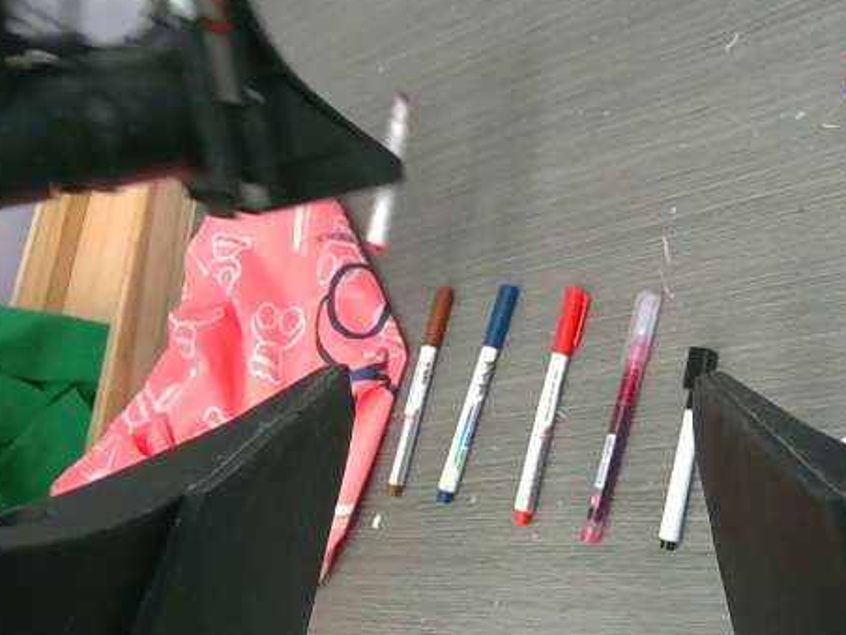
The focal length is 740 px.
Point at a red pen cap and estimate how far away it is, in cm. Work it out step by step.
Position in the image: (575, 304)
Edge pixels: (563, 352), (579, 289)
Apparent size = √((579 − 563)² + (352 − 289)²) = 65 px
Real size ≈ 3.9 cm
Depth = focal length × real size / apparent size = 740 × 3.9 / 65 = 44.4 cm
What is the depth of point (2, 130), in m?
0.269
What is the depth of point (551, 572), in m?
0.406
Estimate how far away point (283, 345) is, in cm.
53.0
